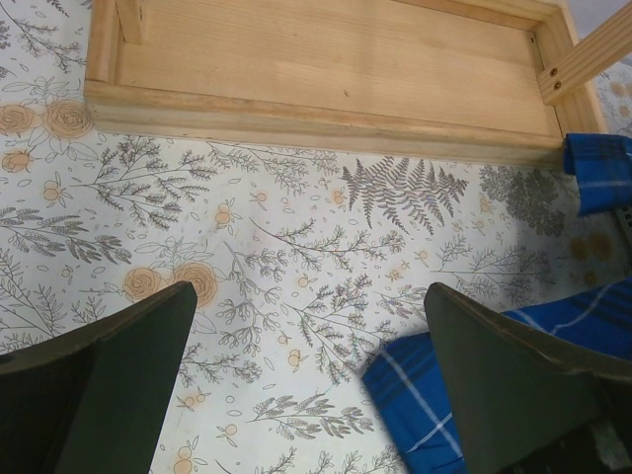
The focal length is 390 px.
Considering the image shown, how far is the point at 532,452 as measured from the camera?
7.8 cm

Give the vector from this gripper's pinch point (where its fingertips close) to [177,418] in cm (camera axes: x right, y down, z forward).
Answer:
(-10.5, 11.7, 14.5)

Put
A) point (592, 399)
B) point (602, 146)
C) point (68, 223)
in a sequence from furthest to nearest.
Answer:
1. point (602, 146)
2. point (68, 223)
3. point (592, 399)

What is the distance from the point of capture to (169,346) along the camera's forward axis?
0.124 meters

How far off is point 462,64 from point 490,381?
497 millimetres

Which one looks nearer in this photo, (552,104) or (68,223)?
(68,223)

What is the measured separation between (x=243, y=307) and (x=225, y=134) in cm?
16.0

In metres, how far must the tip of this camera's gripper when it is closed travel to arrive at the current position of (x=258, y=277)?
0.200

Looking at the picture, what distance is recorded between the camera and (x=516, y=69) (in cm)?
52.1

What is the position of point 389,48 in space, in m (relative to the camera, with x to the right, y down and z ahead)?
(0.086, -0.234, 0.460)

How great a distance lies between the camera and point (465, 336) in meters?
0.111

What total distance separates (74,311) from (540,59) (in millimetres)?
645

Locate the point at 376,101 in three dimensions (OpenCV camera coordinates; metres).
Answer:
(0.066, -0.159, 0.431)

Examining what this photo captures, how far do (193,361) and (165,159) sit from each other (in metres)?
0.180

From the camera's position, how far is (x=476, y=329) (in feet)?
0.339

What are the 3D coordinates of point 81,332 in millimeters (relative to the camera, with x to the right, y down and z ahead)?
(-57, 22, 91)

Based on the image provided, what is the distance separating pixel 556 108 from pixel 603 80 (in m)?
0.156

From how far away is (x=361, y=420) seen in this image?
1.101ft

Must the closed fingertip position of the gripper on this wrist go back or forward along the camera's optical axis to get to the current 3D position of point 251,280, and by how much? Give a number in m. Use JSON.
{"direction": "forward", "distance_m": 0.191}

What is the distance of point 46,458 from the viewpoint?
2.79 inches

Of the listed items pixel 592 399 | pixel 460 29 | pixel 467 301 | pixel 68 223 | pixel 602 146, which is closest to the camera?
pixel 592 399

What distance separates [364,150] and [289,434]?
11.09 inches

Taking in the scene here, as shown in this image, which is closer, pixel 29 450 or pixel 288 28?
pixel 29 450

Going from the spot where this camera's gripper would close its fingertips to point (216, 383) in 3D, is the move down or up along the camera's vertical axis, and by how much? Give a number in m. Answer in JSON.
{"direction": "down", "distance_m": 0.096}

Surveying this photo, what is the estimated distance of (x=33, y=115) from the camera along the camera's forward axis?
12.68 inches

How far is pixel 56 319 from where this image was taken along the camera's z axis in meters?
0.287
